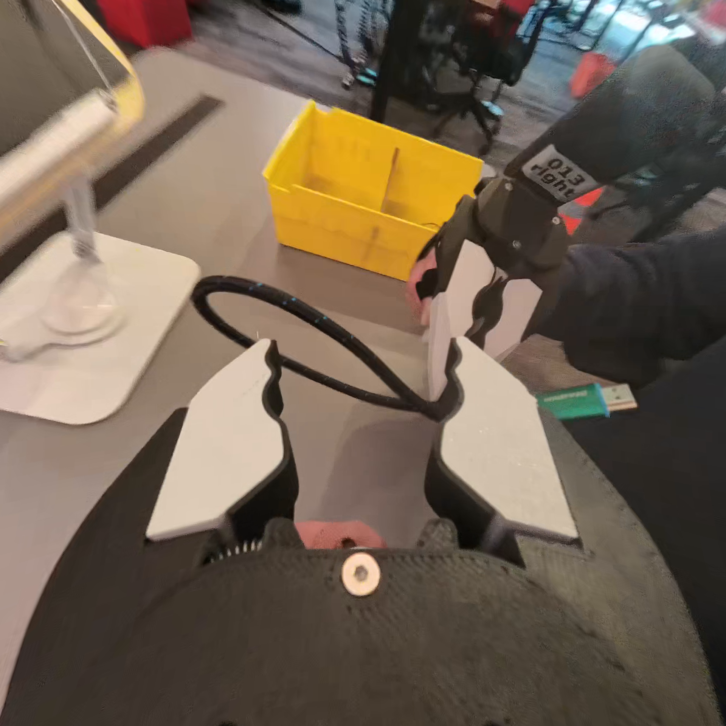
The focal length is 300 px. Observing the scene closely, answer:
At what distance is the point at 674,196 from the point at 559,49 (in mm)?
3611

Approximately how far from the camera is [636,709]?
0.121 ft

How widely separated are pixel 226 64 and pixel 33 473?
2.800m

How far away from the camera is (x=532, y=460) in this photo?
72 mm

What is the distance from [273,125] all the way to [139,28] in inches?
89.29

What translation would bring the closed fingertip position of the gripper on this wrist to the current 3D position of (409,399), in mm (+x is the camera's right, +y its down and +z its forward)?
(26, 31, 28)

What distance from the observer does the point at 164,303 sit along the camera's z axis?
357 millimetres

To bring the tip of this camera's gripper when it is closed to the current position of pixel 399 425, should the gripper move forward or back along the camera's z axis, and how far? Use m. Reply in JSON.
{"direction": "forward", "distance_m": 0.212}

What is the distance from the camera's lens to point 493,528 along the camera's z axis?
0.198ft

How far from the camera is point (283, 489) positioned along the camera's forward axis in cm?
7.1

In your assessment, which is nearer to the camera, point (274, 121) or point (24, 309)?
point (24, 309)

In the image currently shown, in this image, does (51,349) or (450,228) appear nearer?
(450,228)

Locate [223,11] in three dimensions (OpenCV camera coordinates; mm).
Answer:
(-1101, -2767, 2401)

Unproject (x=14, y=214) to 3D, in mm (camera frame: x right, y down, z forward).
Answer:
(-225, -96, 197)

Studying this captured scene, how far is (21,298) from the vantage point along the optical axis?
1.056 feet

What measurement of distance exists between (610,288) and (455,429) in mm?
371

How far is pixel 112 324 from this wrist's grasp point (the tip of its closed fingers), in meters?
0.328

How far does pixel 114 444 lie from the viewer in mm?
283

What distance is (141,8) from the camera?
173.6cm

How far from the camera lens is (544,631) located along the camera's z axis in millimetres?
43

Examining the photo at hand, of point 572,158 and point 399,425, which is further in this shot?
point 399,425

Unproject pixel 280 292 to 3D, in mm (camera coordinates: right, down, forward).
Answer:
(-34, -29, 125)

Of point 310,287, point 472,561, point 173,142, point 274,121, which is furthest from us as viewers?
point 274,121

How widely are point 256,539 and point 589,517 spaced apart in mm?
70

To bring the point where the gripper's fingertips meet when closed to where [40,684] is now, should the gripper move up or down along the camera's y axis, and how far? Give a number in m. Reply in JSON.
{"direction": "down", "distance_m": 0.055}

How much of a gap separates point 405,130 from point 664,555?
2.640m

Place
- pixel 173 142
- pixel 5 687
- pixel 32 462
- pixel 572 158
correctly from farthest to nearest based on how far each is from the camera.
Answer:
pixel 173 142, pixel 32 462, pixel 5 687, pixel 572 158
